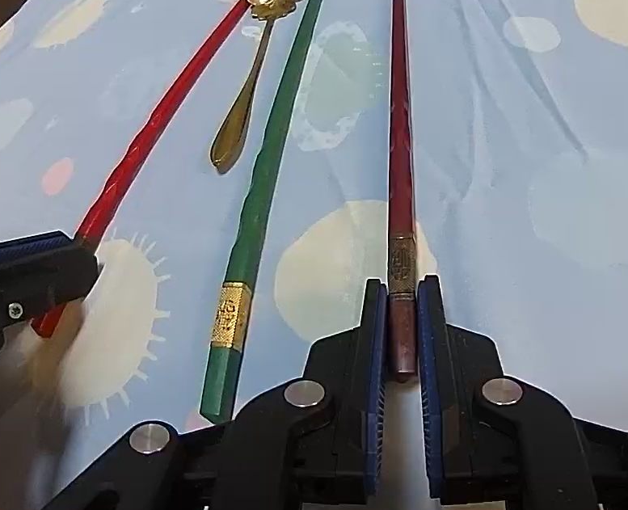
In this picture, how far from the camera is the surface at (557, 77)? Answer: 156 millimetres
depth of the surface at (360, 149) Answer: 163 millimetres
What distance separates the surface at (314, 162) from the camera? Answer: 165 millimetres
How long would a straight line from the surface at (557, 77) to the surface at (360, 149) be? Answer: 77 millimetres
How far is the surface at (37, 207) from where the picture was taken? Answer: 197 millimetres
